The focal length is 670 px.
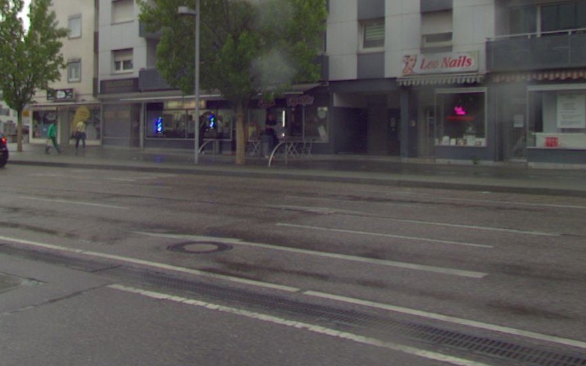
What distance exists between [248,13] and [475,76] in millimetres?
8179

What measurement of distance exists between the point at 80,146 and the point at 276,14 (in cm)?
1720

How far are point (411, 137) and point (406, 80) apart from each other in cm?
211

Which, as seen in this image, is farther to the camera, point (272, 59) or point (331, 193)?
point (272, 59)

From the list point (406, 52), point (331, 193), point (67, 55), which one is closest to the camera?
point (331, 193)

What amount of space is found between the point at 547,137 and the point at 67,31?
2892cm

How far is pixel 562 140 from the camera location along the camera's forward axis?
23695 millimetres

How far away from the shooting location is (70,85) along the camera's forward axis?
41.4m

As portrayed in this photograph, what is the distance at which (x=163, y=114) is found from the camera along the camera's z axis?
110 ft

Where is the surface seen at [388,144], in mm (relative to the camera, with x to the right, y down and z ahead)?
(3917, -1596, 29027)

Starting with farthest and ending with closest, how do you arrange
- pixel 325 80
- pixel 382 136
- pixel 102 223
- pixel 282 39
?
pixel 382 136
pixel 325 80
pixel 282 39
pixel 102 223

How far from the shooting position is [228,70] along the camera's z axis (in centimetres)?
2313

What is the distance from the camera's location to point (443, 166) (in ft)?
83.2

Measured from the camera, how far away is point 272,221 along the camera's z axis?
10.5 m

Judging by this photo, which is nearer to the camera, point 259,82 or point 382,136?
point 259,82

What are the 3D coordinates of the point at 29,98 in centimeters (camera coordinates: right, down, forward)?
(-1390, -426, 3360)

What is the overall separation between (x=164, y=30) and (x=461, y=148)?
1129 centimetres

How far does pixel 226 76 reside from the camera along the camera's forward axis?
23.4 meters

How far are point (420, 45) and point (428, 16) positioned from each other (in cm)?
107

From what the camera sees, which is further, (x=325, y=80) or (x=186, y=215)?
(x=325, y=80)

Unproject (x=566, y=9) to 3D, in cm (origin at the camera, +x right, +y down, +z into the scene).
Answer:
(1004, -631, 2621)

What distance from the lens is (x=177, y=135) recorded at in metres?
36.6

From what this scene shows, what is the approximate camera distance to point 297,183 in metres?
17.0
